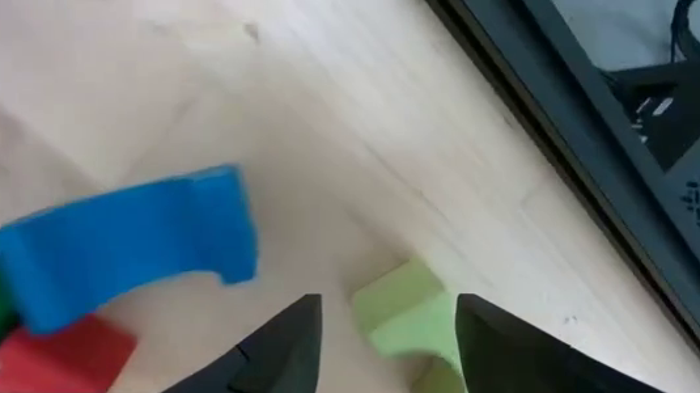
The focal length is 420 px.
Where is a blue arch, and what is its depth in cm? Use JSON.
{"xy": [124, 254], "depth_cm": 12.0}
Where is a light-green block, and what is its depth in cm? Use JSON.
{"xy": [402, 313], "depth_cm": 13.2}
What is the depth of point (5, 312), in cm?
11.2
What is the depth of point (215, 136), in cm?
12.9
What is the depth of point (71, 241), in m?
0.112
